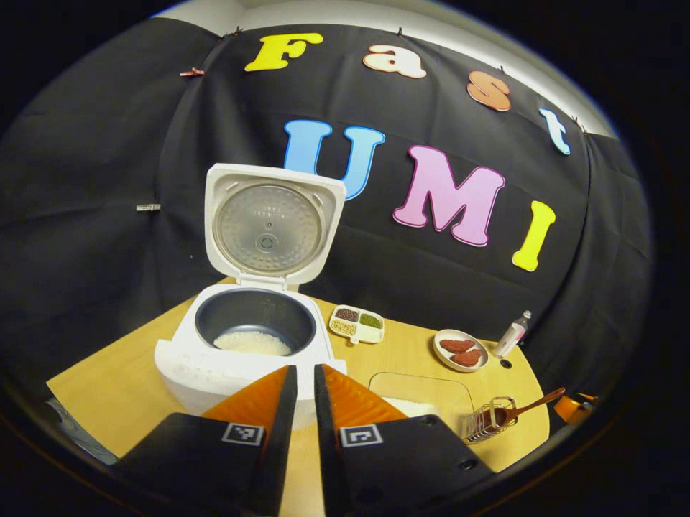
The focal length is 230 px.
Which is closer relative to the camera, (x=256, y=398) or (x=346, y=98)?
(x=256, y=398)

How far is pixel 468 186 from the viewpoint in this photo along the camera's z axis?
649 mm

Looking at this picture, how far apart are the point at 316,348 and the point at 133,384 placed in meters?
0.363

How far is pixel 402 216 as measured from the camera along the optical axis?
0.714m

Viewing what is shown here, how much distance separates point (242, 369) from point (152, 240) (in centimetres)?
85.2

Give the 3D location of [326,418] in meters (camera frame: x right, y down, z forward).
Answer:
(-0.004, 0.075, 0.074)

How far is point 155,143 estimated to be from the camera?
1.744ft

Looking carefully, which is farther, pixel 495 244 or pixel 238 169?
pixel 495 244

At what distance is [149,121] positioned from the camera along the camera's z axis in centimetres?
45.0

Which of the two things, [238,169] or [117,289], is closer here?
[238,169]

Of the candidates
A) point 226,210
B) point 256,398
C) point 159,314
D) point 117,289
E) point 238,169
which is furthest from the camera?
point 159,314

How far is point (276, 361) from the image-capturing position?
8.52 inches

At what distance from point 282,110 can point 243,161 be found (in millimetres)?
262

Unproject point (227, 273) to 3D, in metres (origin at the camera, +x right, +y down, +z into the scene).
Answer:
(-0.234, 0.033, 0.415)

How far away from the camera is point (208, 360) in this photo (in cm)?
18.5

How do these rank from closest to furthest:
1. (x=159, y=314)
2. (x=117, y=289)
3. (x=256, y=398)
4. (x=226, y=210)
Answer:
(x=256, y=398)
(x=226, y=210)
(x=117, y=289)
(x=159, y=314)

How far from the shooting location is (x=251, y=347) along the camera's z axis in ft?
1.242

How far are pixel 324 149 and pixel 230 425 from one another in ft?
2.570

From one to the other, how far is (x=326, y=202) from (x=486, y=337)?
2.930 feet

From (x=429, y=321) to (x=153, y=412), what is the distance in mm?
871

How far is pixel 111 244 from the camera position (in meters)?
0.493

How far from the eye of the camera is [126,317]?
0.596 metres

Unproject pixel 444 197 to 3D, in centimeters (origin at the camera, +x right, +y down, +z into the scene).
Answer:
(33.1, -22.0, 67.7)
